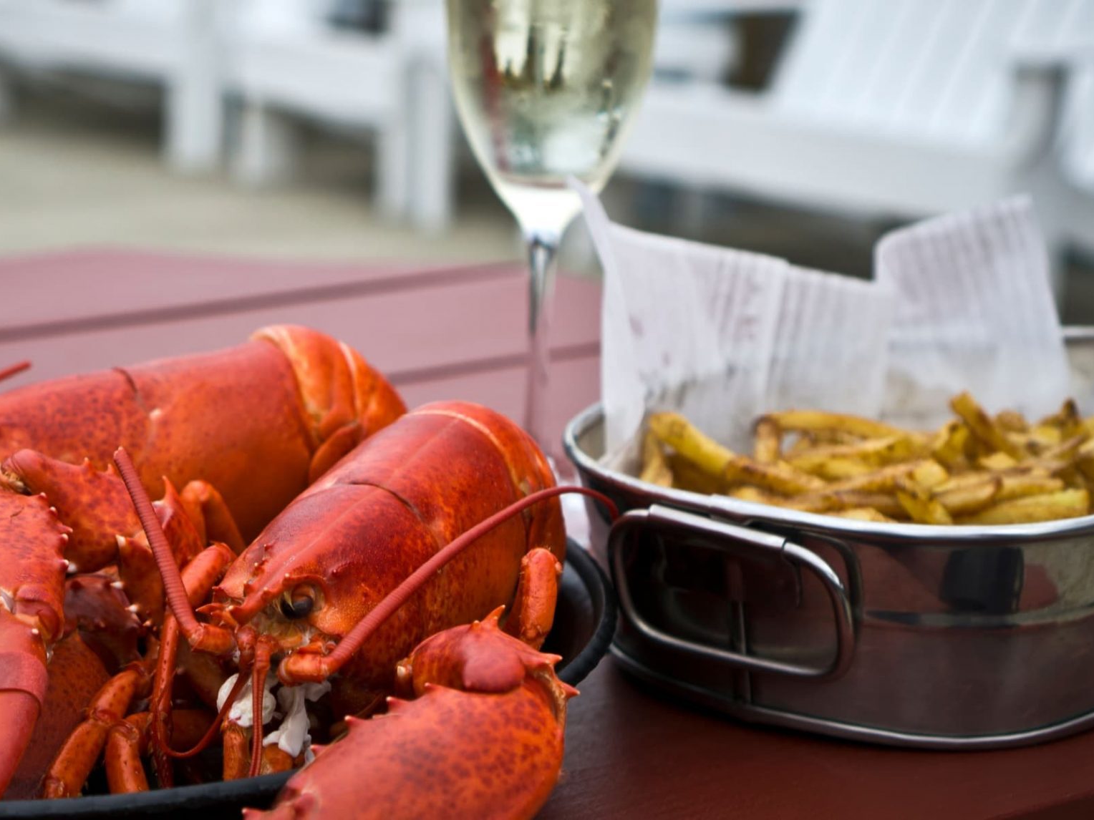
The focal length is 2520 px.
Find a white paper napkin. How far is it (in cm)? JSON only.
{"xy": [824, 328], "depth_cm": 80.4}
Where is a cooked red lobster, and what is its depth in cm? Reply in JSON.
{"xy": [78, 421], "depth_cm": 75.5}
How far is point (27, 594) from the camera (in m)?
0.62
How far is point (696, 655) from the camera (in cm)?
68.9
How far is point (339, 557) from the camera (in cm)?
66.1
